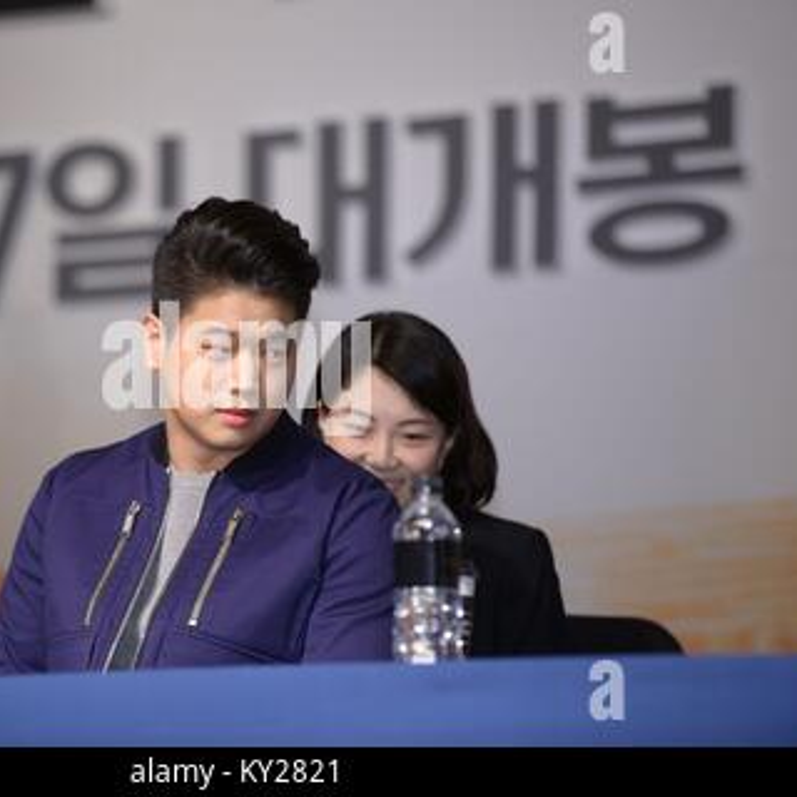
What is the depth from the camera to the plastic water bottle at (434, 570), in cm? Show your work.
Edge pixels: (428, 476), (426, 664)
True size across the view ≈ 19.7 cm
Size in the image = sqrt((428 - 426)^2 + (664 - 476)^2) = 188 px
Focal length ≈ 4510 px
Depth = focal length * true size / size in the image = 4510 * 19.7 / 188 = 472.6 cm
